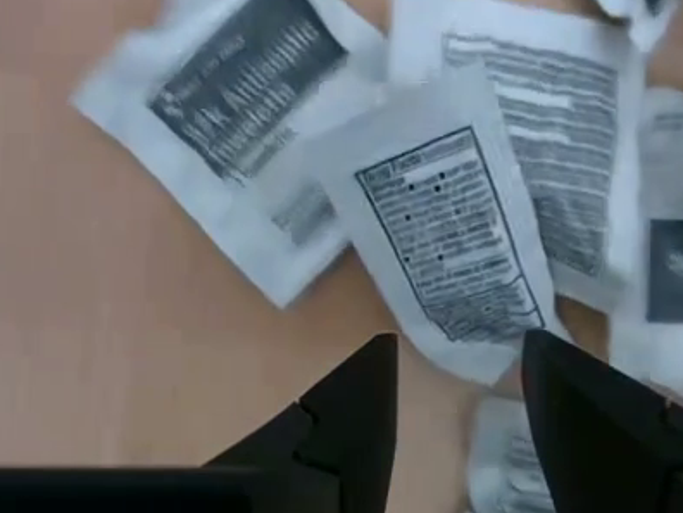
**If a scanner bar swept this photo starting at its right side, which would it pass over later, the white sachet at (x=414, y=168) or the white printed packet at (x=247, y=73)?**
the white printed packet

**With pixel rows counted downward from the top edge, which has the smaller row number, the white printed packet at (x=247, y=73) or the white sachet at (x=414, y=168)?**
the white printed packet

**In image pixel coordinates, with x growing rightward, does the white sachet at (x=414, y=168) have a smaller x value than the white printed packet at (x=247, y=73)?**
no

